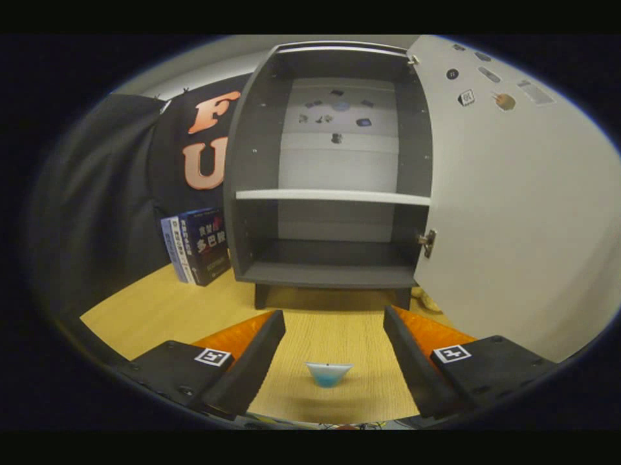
> Distance of the point at [160, 212] relative to the point at [413, 353]?
(A) 122.9 centimetres
(B) 57.5 centimetres
(C) 26.9 centimetres
(A) 122.9 centimetres
> Distance of the point at [420, 355] relative to the point at [430, 379]?
(A) 1.9 centimetres
(B) 4.2 centimetres
(A) 1.9 centimetres
> Distance of the point at [283, 283] relative to the point at [298, 192]?
(A) 52.3 centimetres
(B) 16.2 centimetres
(C) 23.9 centimetres
(D) 35.4 centimetres
(B) 16.2 centimetres
> Which is nearer to us in this shot, the point at [413, 353] or the point at [283, 283]?
(A) the point at [413, 353]
(B) the point at [283, 283]
(A) the point at [413, 353]
> Depth reading at the point at [420, 355]?
(A) 2.0 centimetres
(B) 13.6 centimetres
(C) 3.7 centimetres
(D) 7.1 centimetres
(D) 7.1 centimetres
> The point at [430, 379] and the point at [298, 192]: how much farther off is the second one?
(A) 25.8 centimetres
(B) 51.4 centimetres
(A) 25.8 centimetres
> does the camera sit more than 20 centimetres from the point at [209, 343]
(A) No
(B) Yes
(A) No
> Find the distance between the point at [160, 212] and the camera.
(A) 92.7 centimetres
(B) 20.9 centimetres
(C) 195.1 centimetres
(D) 44.1 centimetres
(A) 92.7 centimetres
